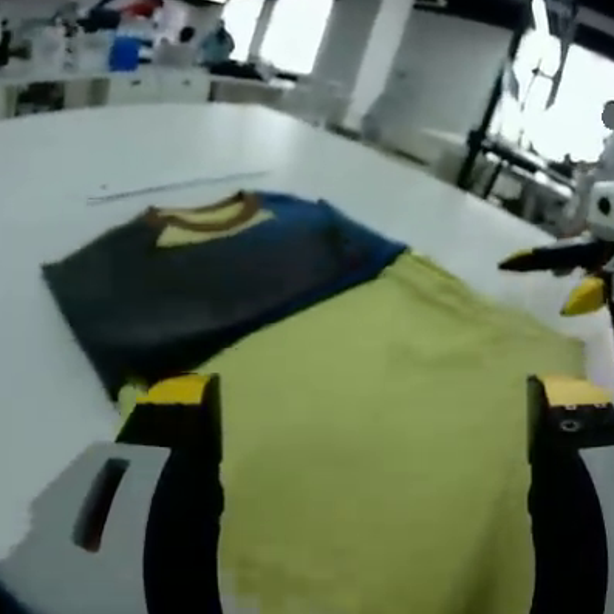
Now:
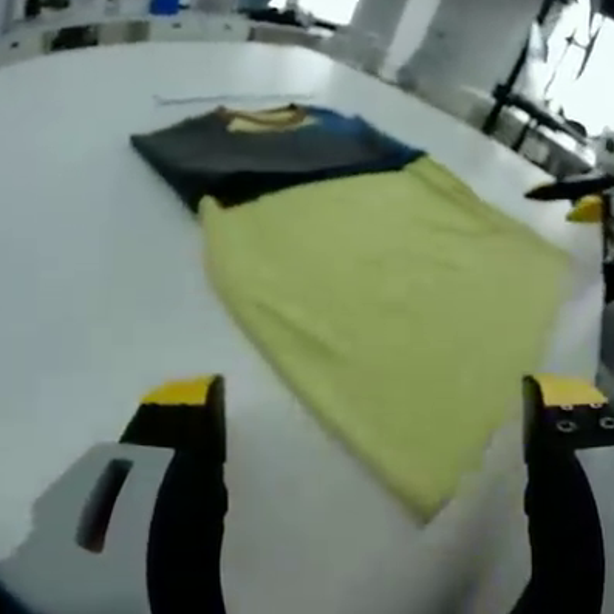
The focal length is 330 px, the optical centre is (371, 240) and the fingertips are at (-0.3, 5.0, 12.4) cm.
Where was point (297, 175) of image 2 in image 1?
[247, 323]
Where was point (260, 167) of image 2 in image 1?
[198, 323]
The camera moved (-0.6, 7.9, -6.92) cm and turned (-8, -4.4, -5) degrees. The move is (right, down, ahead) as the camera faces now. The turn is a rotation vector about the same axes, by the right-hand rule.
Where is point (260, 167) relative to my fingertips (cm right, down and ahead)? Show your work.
Same point in image 1: (198, 323)
Lens distortion: too large to triangulate
Depth: about 27.3 cm
Right of the camera: about -9.7 cm
Down from the camera: about -6.4 cm
Offset = (right, down, depth) - fingertips = (-9.7, -6.4, 27.3) - (-0.3, 5.0, 12.4) = (-9.4, -11.4, 14.9) cm
Between the fingers? no
